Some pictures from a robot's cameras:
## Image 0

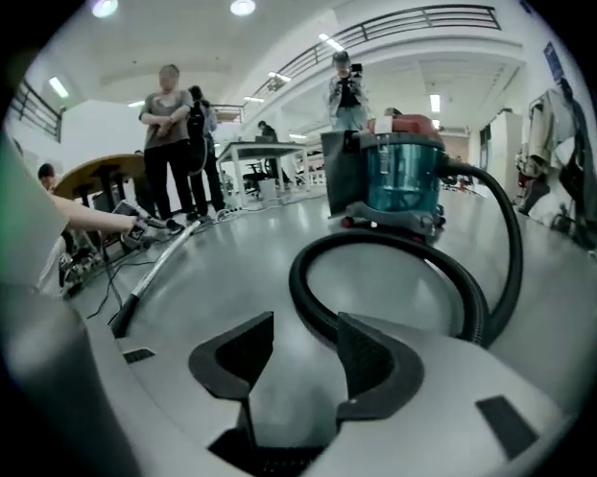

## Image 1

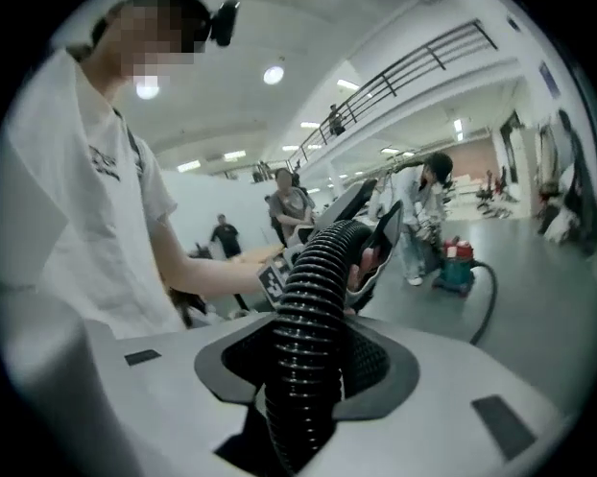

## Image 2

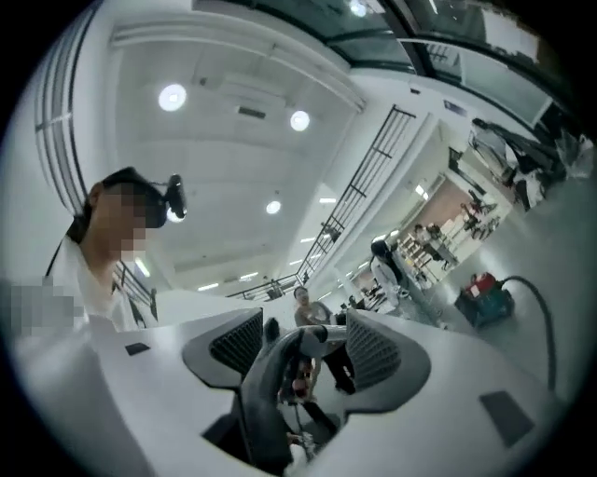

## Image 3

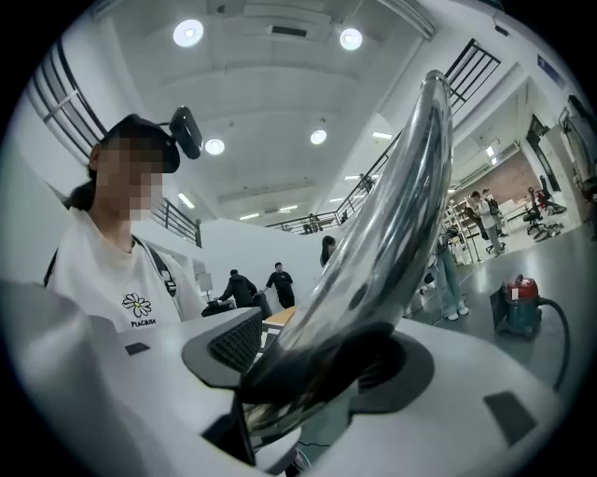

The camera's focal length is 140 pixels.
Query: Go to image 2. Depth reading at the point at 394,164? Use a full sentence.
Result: The camera sees the point at 394,164 at a depth of 283.5 cm.
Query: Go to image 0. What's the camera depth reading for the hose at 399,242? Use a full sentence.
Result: The estimated depth of the hose at 399,242 from the camera is 36.4 cm.
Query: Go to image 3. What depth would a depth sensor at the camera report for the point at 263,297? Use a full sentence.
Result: Looking through the camera, the point at 263,297 is about 349.6 cm away.
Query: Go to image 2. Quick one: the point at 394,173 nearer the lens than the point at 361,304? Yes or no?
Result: No
